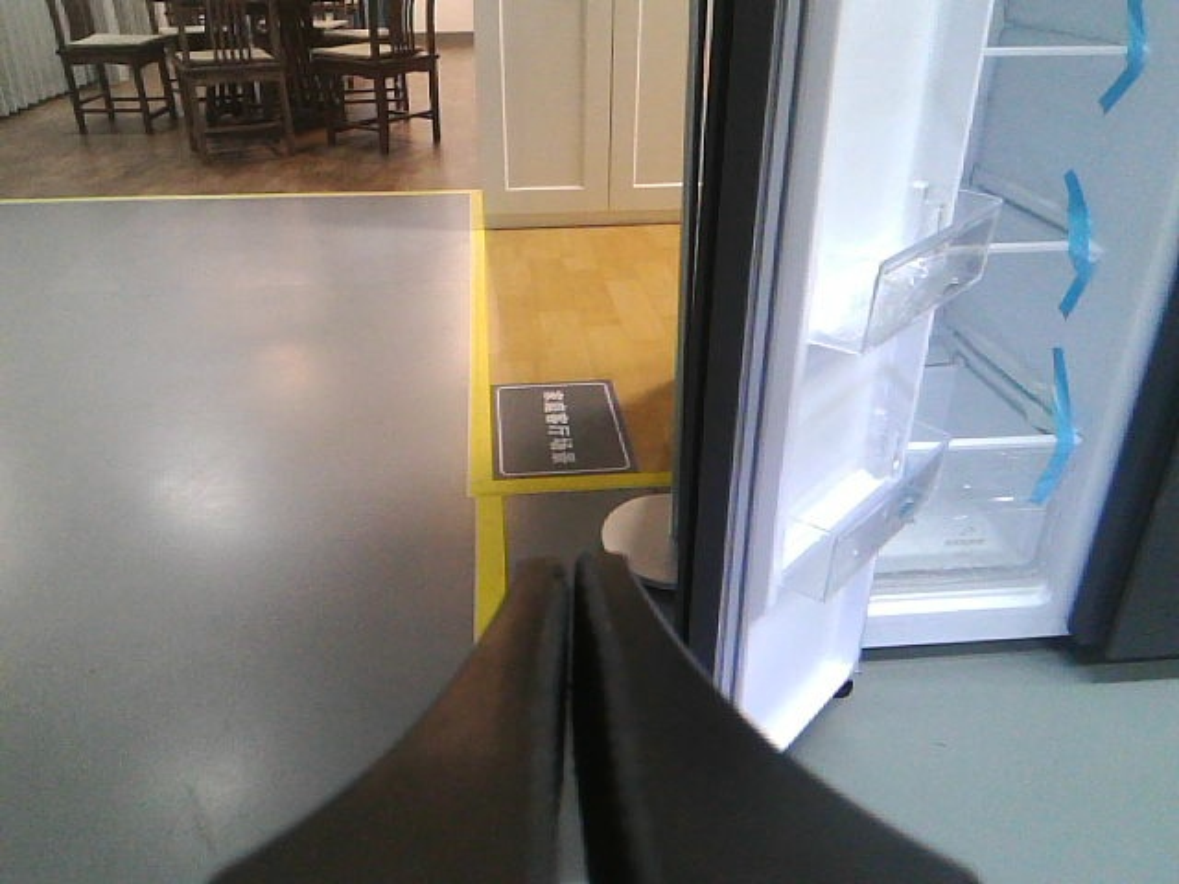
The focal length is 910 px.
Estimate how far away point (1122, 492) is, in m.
1.277
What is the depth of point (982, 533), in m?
1.383
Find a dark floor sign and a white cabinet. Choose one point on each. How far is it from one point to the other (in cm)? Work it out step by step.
Dark floor sign: at (560, 428), depth ≈ 207.2 cm
White cabinet: at (579, 102), depth ≈ 343.6 cm
Gap in the image plane ≈ 119.4 cm
Depth gap = 343.6 - 207.2 = 136.4 cm
Straight-line distance = √(gap in the image plane² + depth gap²) = √(119.4² + 136.4²) = 181.3 cm
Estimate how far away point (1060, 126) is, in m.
1.317
